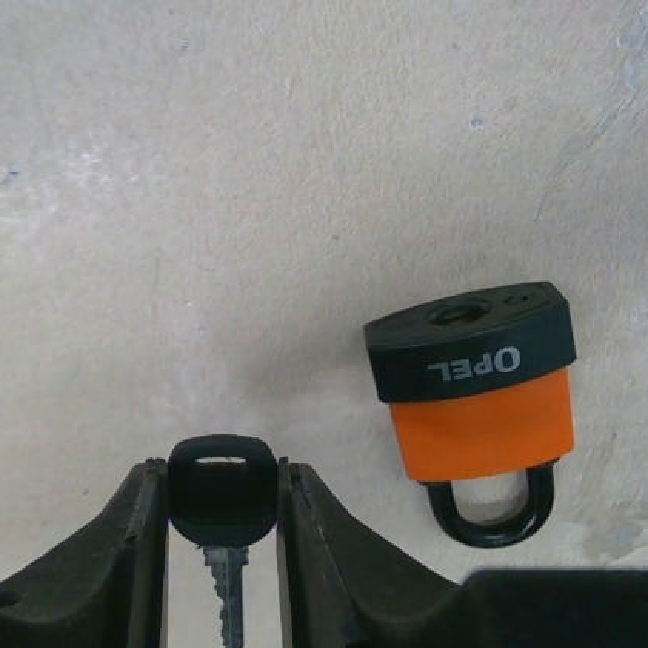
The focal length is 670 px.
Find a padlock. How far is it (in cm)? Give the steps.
Position in the image: (471, 353)
Edge pixels: (397, 440), (570, 400)
Size in pixels = sqrt((570 - 397)^2 + (440 - 400)^2) = 178 px
Actual size ≈ 4.1 cm
Distance from the camera = focal length * actual size / size in pixels = 670 * 4.1 / 178 = 15.4 cm
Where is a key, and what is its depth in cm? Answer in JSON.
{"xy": [222, 467], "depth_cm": 14.6}
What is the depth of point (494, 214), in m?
0.162
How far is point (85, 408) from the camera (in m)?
0.196
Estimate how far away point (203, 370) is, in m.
0.187
